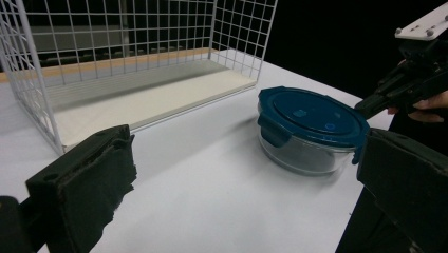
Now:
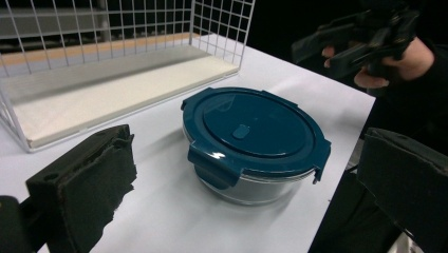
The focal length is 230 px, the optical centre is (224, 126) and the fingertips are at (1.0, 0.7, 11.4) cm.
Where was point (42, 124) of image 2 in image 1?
[76, 131]
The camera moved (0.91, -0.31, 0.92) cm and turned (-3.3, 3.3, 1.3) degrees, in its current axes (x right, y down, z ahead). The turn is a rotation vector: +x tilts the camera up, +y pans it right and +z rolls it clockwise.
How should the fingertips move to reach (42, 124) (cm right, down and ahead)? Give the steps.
Match in image 1: (76, 131)
Lens distortion: small, but there's too little parallax to triangulate reliably
Estimated depth ≈ 25.6 cm
Right of the camera = (x - centre x) · depth / focal length = (42 - 224) · 25.6 / 230 = -20.3 cm
Down from the camera = (y - centre y) · depth / focal length = (124 - 126) · 25.6 / 230 = -0.2 cm
Offset = (right, down, depth) - fingertips = (-20.3, -0.2, 25.6) - (1.0, 0.7, 11.4) = (-21.3, -0.9, 14.2) cm
If I closed now, would that point be between the fingertips? no
